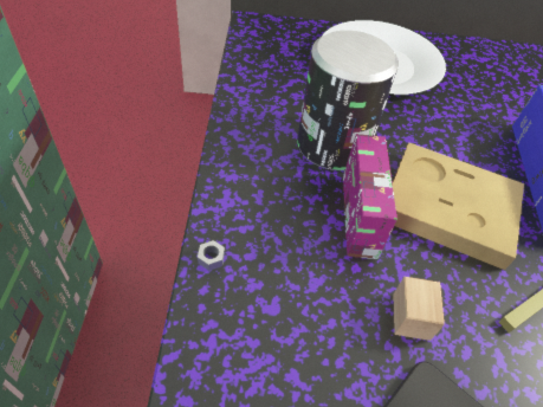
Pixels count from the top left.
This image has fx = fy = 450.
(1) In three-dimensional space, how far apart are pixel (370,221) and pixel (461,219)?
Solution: About 102 mm
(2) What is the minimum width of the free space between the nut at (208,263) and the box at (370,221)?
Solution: About 101 mm
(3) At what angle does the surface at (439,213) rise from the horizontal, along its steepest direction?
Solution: About 0 degrees
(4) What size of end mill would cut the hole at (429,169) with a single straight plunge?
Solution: About 32 mm
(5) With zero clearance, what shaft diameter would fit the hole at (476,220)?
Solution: About 16 mm
